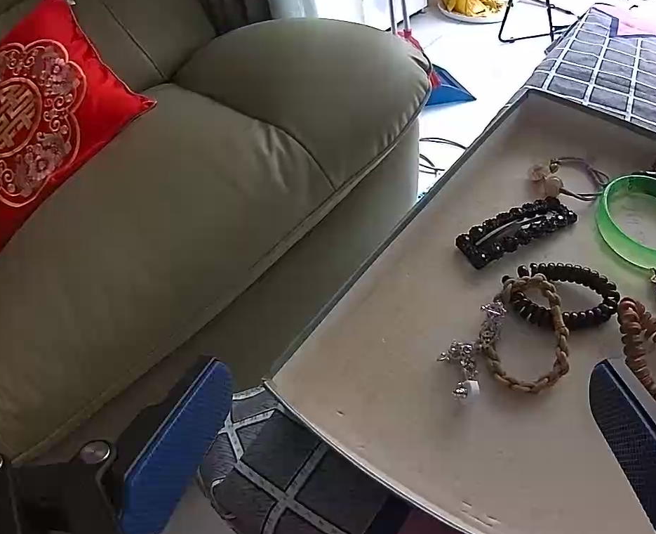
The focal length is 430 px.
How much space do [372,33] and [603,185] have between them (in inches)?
17.60

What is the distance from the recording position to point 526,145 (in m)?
0.29

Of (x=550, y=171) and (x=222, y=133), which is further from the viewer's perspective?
(x=222, y=133)

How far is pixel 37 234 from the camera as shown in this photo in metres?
0.54

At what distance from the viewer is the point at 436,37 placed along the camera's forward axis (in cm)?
163.7

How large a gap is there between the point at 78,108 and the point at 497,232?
0.69m

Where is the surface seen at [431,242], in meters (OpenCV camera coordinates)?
(0.062, -0.015, 0.255)

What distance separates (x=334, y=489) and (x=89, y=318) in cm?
37.0

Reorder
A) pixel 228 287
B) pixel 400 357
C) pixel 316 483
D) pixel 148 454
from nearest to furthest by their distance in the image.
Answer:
pixel 148 454, pixel 316 483, pixel 400 357, pixel 228 287

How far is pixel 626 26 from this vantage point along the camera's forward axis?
42.9cm

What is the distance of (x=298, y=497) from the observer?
18.7cm

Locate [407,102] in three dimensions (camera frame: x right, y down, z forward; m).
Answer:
(0.099, -0.212, 0.525)

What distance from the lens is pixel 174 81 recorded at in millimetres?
817

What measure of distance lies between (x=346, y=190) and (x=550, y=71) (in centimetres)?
28.1

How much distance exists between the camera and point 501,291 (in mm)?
212

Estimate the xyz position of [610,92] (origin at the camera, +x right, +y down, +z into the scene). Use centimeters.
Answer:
(26.9, -16.9, 32.9)

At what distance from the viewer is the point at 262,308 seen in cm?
54.3

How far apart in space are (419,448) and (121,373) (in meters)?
0.38

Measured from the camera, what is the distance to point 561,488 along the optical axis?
15.8cm

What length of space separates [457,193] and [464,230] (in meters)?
0.03

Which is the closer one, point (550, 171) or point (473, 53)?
point (550, 171)

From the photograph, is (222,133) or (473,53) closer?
(222,133)

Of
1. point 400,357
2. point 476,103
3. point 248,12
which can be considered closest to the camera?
point 400,357
